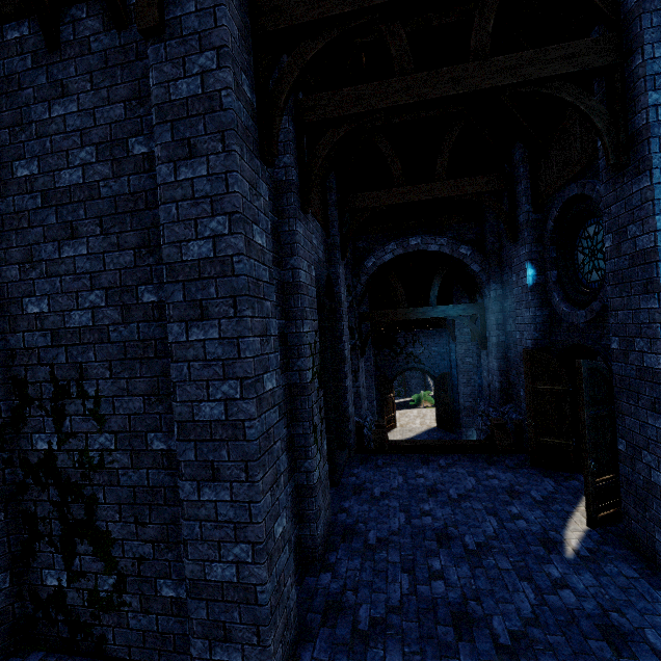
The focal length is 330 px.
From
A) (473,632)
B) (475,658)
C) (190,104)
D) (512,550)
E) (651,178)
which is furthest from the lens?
(512,550)

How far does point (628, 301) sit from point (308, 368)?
4494 mm

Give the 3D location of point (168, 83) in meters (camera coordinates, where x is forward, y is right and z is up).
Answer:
(3.09, -1.50, 2.29)

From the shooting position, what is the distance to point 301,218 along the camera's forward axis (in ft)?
16.9

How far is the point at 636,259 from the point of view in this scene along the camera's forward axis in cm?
431

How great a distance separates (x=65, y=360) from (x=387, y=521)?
17.7ft

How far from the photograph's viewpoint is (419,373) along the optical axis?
45455 millimetres

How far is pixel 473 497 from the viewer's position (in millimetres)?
6399

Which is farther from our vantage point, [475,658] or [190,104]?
[475,658]

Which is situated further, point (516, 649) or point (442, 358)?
point (442, 358)

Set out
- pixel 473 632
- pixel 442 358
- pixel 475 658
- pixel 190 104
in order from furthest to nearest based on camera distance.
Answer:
pixel 442 358
pixel 473 632
pixel 475 658
pixel 190 104

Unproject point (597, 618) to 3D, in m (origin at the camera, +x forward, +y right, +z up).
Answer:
(3.70, 2.97, -3.21)

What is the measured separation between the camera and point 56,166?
3.68 metres

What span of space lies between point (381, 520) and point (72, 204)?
6.42m

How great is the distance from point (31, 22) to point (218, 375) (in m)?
4.54

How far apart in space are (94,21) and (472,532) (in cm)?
832

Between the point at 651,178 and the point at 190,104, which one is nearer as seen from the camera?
the point at 190,104

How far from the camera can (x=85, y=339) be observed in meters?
3.65

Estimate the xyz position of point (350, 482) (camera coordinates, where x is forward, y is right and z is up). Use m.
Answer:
(7.35, 0.46, -3.37)

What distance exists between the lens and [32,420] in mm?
3802

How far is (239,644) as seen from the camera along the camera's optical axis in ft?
10.00

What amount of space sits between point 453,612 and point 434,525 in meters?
1.73

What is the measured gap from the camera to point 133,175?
3.50 m
